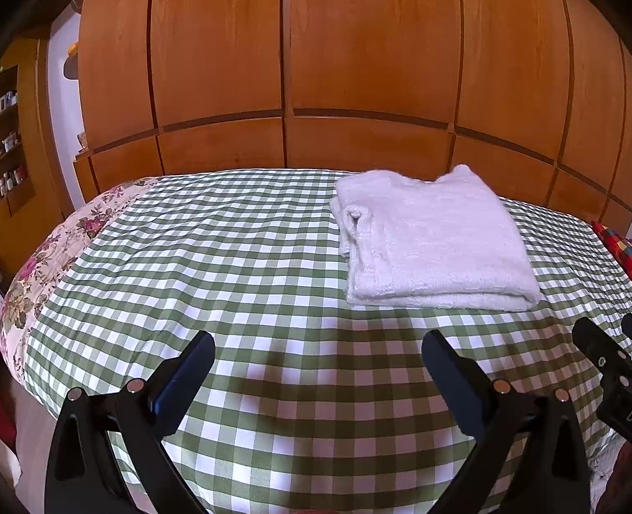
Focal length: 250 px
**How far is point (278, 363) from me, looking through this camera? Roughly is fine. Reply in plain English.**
The distance between the lens and point (278, 363) is 0.20 m.

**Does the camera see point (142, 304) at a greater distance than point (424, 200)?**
nope

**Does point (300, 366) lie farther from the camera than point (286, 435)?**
yep

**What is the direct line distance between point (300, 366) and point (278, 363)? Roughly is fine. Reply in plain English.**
The 3D distance between point (300, 366) and point (278, 363) comes to 0.02 m.

